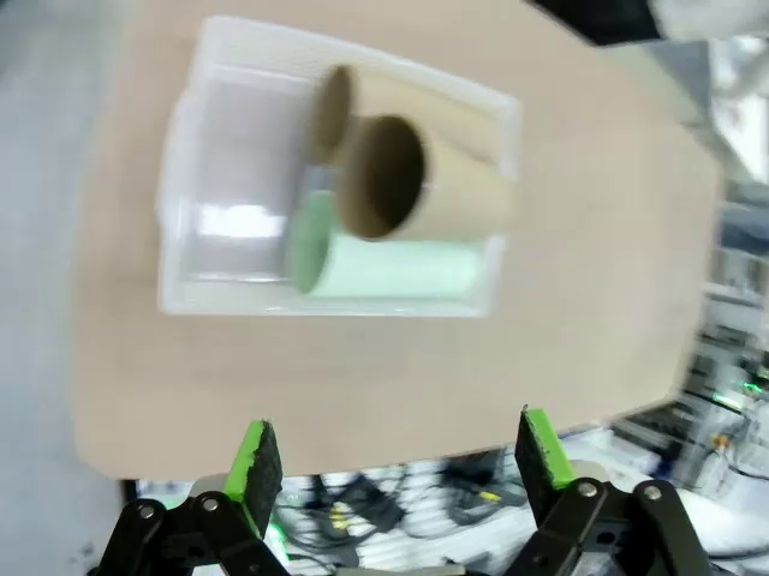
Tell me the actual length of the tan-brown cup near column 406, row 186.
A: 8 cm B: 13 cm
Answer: B: 13 cm
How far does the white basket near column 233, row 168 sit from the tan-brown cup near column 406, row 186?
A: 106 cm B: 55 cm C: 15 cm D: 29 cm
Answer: C: 15 cm
